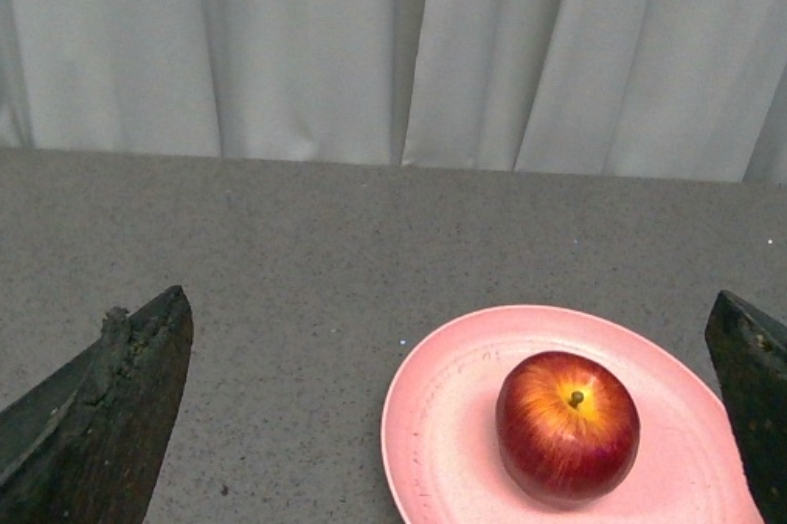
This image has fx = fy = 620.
Looking at a transparency of this image from its reverse side, is the apple to the left or right?
Answer: Left.
Rotating the image by a half turn, which half holds the apple, right or left?
Answer: Left.
